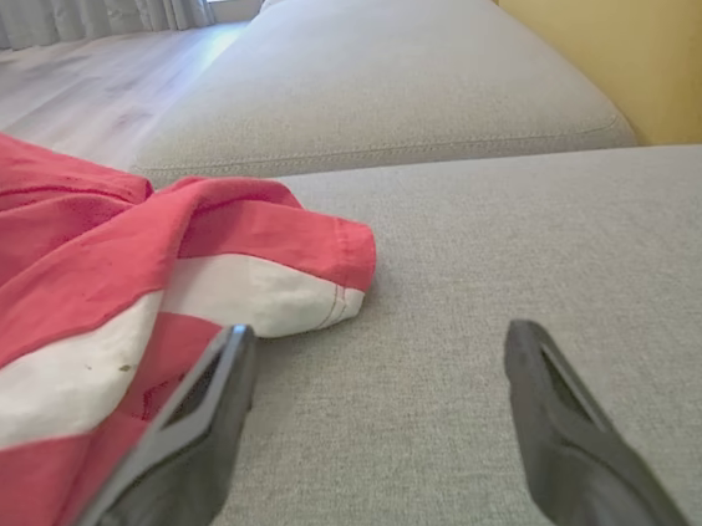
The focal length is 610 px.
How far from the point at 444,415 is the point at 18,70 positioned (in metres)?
3.428

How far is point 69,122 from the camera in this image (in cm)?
213.7

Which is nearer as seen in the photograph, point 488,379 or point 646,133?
point 488,379

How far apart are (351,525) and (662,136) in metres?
0.587

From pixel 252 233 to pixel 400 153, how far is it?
1.246ft

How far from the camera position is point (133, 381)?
20.8 centimetres

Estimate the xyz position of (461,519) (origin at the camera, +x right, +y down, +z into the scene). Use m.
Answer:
(0.035, 0.081, 0.189)

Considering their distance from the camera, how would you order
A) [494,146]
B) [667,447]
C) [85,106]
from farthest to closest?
1. [85,106]
2. [494,146]
3. [667,447]

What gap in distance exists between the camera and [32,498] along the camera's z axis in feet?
0.567

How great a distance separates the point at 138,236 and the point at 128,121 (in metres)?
2.042

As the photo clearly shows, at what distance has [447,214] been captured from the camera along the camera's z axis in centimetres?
36.5

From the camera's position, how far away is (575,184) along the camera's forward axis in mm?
393

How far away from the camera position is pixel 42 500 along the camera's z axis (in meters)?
0.173

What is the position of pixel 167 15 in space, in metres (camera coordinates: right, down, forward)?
(-1.063, -1.434, 3.649)

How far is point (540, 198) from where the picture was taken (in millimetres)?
378

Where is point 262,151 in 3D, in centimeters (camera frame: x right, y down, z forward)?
(-9.1, -11.4, 63.8)

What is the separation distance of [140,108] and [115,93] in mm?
277

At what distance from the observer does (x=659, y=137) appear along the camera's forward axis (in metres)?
0.639

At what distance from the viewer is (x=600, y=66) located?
78.2 cm

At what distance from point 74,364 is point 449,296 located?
0.163 metres

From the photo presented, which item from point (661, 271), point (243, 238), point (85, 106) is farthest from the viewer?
point (85, 106)

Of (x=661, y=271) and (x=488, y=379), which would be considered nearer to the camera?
(x=488, y=379)

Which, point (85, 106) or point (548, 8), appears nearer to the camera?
point (548, 8)
